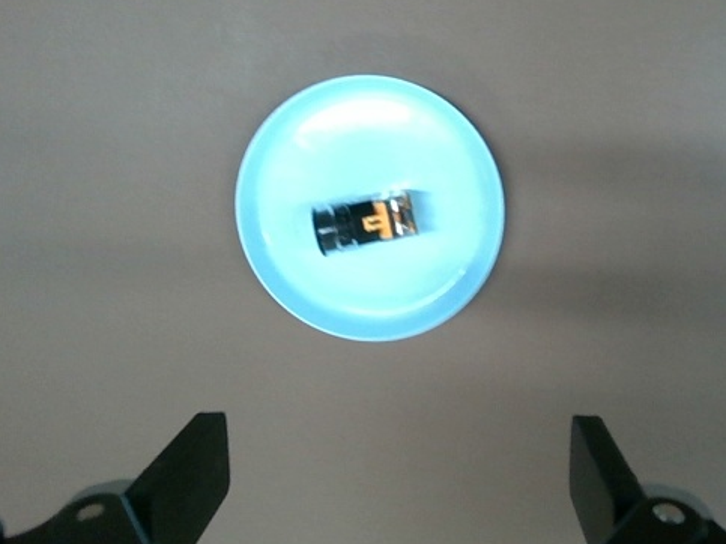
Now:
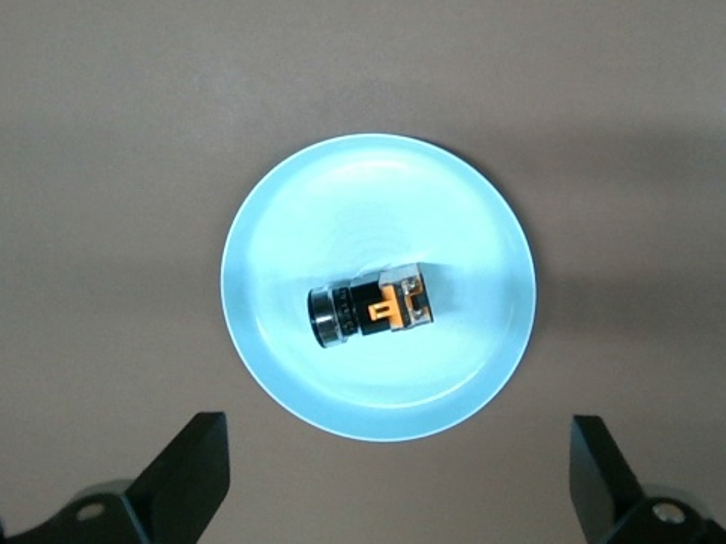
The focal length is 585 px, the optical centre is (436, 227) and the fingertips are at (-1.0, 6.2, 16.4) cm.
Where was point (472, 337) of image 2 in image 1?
[449, 254]
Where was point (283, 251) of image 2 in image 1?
[291, 179]
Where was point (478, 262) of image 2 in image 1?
[457, 192]
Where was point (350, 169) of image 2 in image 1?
[352, 106]
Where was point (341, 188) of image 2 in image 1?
[343, 123]
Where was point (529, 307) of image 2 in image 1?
[495, 232]
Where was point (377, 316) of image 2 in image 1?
[370, 228]
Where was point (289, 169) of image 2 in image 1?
[298, 104]
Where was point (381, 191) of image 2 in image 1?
[377, 127]
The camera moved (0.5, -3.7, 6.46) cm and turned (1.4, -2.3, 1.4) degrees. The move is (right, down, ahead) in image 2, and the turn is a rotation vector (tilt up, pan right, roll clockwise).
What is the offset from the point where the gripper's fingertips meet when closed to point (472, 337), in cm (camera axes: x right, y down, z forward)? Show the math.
In image 1: (449, 254)
Lens distortion: small
With the camera's turn undone = (449, 254) rotated by (-1.4, 2.3, -1.4) degrees = (473, 268)
Parallax in y = 268 - 337 = -69 px
Pixels from centre = 268 - 227 = 41 px
Depth = (focal length * move down - pixels from centre * move ahead) / parallax = (585 * (-3.7) - 41 * 6.46) / (-69) = (-2164.5 - 264.86) / (-69) = -2429.36 / (-69) = 35.2 cm
Right of the camera = (x - centre x) * depth / focal length = (472 - 436) * 35.2 / 585 = 2.2 cm
Down from the camera = (y - centre y) * depth / focal length = (337 - 227) * 35.2 / 585 = 6.6 cm
From the fingertips = (right, down, depth) - fingertips = (2.2, 6.6, 35.2) - (-1.0, 6.2, 16.4) = (3.2, 0.4, 18.8) cm
Between the fingers? no
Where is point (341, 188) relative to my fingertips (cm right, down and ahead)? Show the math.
In image 1: (343, 123)
Lens distortion: small
With the camera's turn undone = (343, 123) rotated by (-1.4, 2.3, -1.4) degrees = (365, 140)
Parallax in y = 140 - 188 = -48 px
Pixels from centre = 140 - 227 = -87 px
Depth = (focal length * move down - pixels from centre * move ahead) / parallax = (585 * (-3.7) - (-87) * 6.46) / (-48) = (-2164.5 - (-562.02)) / (-48) = -1602.48 / (-48) = 33.4 cm
Right of the camera = (x - centre x) * depth / focal length = (341 - 436) * 33.4 / 585 = -5.4 cm
Down from the camera = (y - centre y) * depth / focal length = (188 - 227) * 33.4 / 585 = -2.2 cm
From the fingertips = (right, down, depth) - fingertips = (-5.4, -2.2, 33.4) - (-1.0, 6.2, 16.4) = (-4.4, -8.4, 17.0) cm
Between the fingers? no
